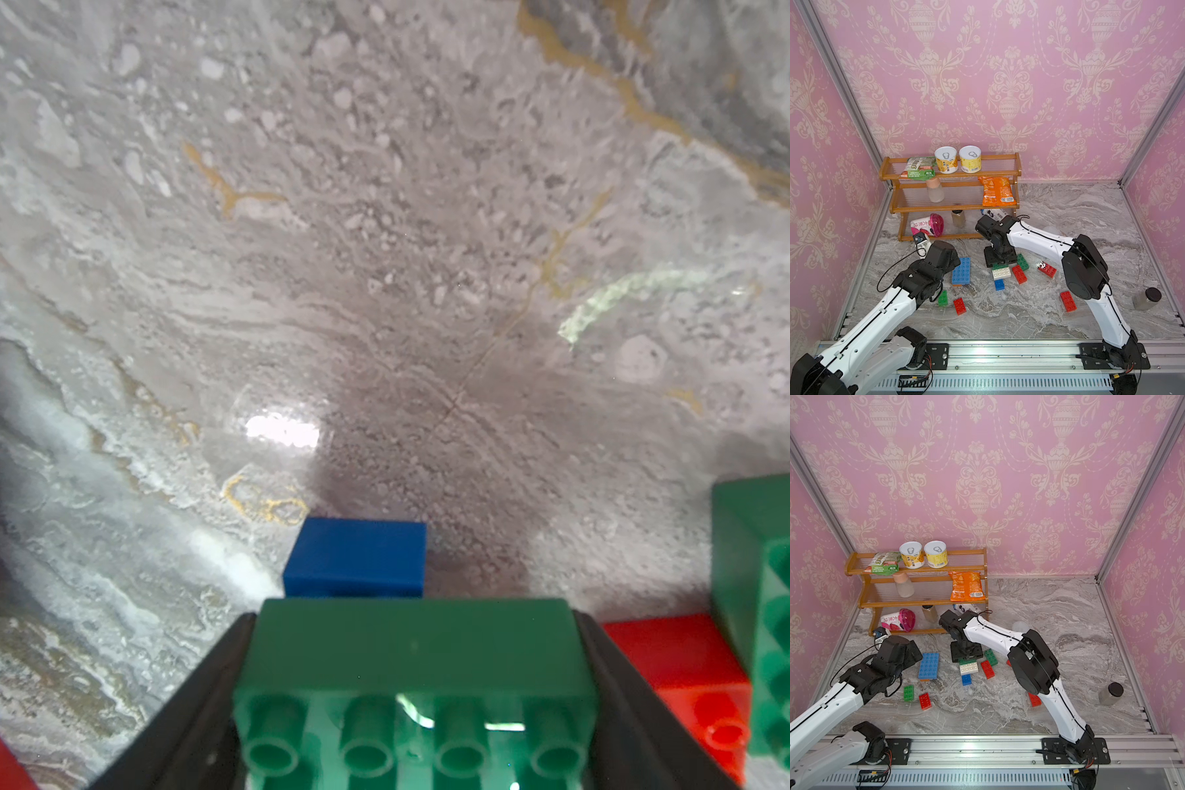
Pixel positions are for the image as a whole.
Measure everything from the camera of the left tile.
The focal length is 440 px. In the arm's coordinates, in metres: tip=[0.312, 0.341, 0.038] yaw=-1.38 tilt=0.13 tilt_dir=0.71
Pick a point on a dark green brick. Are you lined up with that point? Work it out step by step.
Dark green brick: at (414, 660)
Spot straight below the gripper: (412, 640)
Offset right in the image ≈ 0.001 m
Offset up in the image ≈ 0.010 m (as if seen from straight overhead; perspective puts the point's pixel below the landing spot)
Image right, in the arm's axes = (cos(yaw), sin(yaw)) = (cos(-1.38), sin(-1.38)) = (0.190, -0.982)
Image up, in the arm's axes = (-sin(yaw), cos(yaw)) = (0.982, 0.190)
Move = offset right × image right + offset up × image up = 0.001 × (0.190, -0.982) + 0.010 × (0.982, 0.190) = (0.010, 0.001) m
New position = tip + move = (0.312, 0.341) + (0.010, 0.001) = (0.322, 0.342) m
Distance to move = √(0.010² + 0.001²) = 0.010 m
Lined up (within 0.02 m)? 0.010 < 0.02, so yes
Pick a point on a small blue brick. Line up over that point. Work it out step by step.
Small blue brick: at (354, 556)
Spot straight below the gripper: (412, 640)
Offset right in the image ≈ -0.014 m
Offset up in the image ≈ 0.010 m
Image right, in the arm's axes = (cos(yaw), sin(yaw)) = (cos(-1.38), sin(-1.38)) = (0.190, -0.982)
Image up, in the arm's axes = (-sin(yaw), cos(yaw)) = (0.982, 0.190)
Move = offset right × image right + offset up × image up = -0.014 × (0.190, -0.982) + 0.010 × (0.982, 0.190) = (0.007, 0.016) m
New position = tip + move = (0.312, 0.341) + (0.007, 0.016) = (0.319, 0.357) m
Distance to move = √(0.007² + 0.016²) = 0.017 m
Already lined up (within 0.02 m)? 0.017 < 0.02, so yes
